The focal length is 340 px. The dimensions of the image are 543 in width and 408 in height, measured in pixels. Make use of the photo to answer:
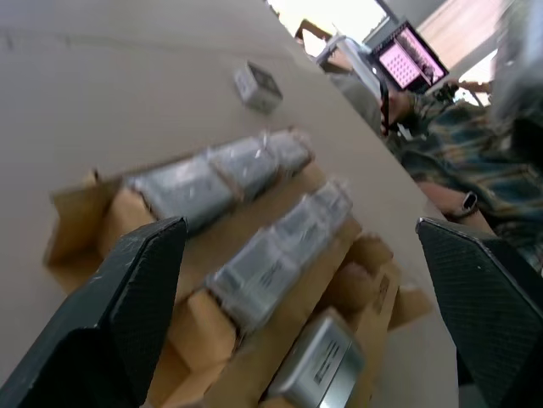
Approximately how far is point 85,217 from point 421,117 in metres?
1.138

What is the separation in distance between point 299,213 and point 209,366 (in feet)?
0.318

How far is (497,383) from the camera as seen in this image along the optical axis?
0.216 feet

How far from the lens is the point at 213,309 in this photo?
135mm

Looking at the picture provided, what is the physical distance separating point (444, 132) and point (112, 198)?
103.0cm

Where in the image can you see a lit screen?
[406,61]

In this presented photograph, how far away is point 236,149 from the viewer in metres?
0.194

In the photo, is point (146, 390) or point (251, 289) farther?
point (251, 289)

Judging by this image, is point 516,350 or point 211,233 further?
point 211,233

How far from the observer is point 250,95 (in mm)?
338

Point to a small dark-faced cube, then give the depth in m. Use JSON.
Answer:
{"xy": [257, 86], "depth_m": 0.336}

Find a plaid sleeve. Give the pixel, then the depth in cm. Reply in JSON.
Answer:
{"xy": [461, 161], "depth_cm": 89.2}

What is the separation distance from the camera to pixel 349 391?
14.0 cm

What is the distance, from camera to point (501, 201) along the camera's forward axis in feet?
2.715

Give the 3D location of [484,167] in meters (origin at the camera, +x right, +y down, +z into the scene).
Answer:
(0.557, -0.101, 0.872)

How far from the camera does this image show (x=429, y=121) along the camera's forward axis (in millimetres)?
1055

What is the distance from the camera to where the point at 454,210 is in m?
0.717

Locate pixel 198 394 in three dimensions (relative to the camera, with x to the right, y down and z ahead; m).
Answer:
(-0.026, 0.067, 0.118)

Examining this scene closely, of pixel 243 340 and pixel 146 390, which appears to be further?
pixel 243 340

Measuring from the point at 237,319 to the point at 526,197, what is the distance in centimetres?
94.5
